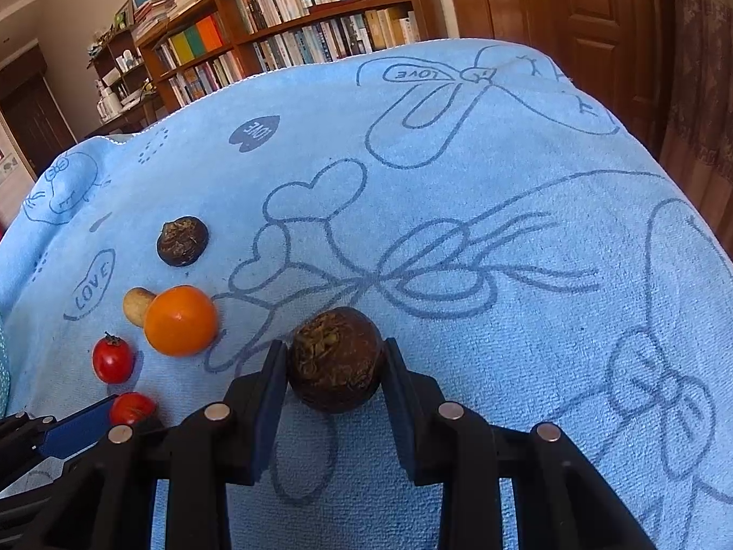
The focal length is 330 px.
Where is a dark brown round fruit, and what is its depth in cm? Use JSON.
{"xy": [335, 352], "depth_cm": 10.6}
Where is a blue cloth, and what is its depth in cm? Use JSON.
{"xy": [445, 189], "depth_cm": 19.3}
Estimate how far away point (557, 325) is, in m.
0.119
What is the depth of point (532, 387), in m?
0.106
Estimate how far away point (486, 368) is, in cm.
11.8
